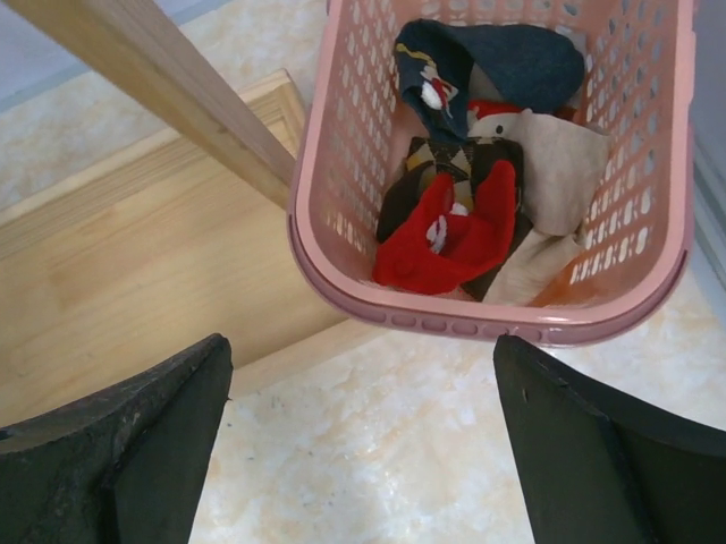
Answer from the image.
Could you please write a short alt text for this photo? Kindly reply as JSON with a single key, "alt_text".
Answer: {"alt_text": "A pink basket holding red, dark blue, beige and patterned fabric items, seen from above between two black gripper fingers."}
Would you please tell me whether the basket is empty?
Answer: No, it isn't.
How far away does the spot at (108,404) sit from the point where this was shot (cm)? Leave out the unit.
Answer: 9.1
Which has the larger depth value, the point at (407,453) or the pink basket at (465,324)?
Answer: point at (407,453)
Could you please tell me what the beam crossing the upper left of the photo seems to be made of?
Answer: Light-coloured wood
